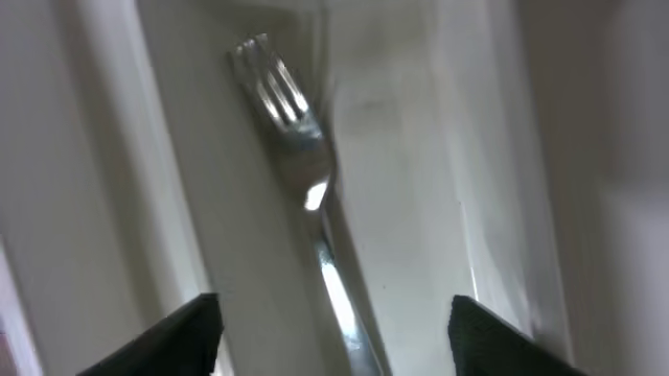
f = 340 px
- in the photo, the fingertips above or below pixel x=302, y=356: Above.
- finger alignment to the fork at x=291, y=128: Left 0.7 inches, up 1.4 inches.
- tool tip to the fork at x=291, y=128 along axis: 2.6 inches.
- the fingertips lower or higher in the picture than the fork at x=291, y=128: Lower.
